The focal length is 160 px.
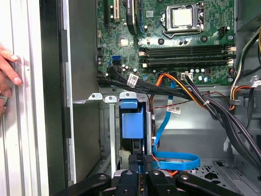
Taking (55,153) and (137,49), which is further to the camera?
(137,49)

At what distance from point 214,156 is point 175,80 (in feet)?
0.57

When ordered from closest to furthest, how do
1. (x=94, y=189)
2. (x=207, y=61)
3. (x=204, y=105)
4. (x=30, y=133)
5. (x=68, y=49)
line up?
(x=94, y=189) → (x=68, y=49) → (x=204, y=105) → (x=207, y=61) → (x=30, y=133)

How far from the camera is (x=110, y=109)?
17.0 centimetres

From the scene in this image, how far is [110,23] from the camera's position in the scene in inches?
11.98

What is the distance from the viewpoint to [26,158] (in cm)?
36.3

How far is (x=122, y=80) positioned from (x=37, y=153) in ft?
0.89

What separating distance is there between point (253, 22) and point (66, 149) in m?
0.33

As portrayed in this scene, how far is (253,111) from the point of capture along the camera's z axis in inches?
8.79

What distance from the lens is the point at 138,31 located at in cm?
28.1

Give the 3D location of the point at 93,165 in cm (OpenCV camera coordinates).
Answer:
(-6.2, 11.1, 27.6)

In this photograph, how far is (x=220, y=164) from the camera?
0.30 m

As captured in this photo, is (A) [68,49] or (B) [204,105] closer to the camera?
(A) [68,49]

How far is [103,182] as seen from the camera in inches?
4.02

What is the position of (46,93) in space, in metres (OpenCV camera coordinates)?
(-0.082, -0.007, 0.158)

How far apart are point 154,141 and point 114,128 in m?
0.10

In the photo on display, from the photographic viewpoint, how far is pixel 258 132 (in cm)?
28.4
